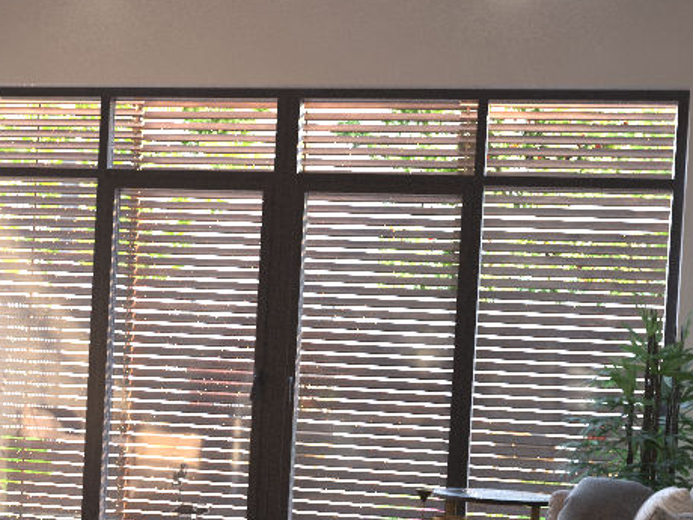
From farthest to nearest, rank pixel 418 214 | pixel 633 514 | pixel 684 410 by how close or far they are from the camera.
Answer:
pixel 418 214
pixel 684 410
pixel 633 514

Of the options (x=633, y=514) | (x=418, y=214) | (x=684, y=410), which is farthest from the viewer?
(x=418, y=214)

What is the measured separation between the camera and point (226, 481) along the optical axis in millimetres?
7959

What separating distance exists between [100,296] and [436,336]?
6.77 ft

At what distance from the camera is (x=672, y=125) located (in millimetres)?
7769

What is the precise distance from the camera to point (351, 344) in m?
7.93

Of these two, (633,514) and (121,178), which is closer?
(633,514)

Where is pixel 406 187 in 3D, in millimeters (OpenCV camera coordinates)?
(342, -413, 7896)

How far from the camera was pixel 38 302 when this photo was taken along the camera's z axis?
827cm

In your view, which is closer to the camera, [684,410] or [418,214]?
[684,410]

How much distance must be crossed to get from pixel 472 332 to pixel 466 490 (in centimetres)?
97

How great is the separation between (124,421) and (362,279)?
1.70 m

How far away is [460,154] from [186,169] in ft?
5.43

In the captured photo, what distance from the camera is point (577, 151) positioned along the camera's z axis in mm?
7836

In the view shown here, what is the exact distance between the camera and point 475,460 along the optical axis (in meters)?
7.74

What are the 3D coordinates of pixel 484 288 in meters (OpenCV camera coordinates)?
(0.80, 0.17, 7.84)

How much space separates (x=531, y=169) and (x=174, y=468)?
2.76 meters

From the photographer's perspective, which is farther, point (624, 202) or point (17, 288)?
point (17, 288)

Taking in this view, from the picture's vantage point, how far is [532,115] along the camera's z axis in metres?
7.90

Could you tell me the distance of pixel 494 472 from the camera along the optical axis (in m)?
7.71

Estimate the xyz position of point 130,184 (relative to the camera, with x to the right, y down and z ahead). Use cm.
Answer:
(-131, -45, 816)

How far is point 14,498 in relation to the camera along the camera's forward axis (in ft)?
26.8

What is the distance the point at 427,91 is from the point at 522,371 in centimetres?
171
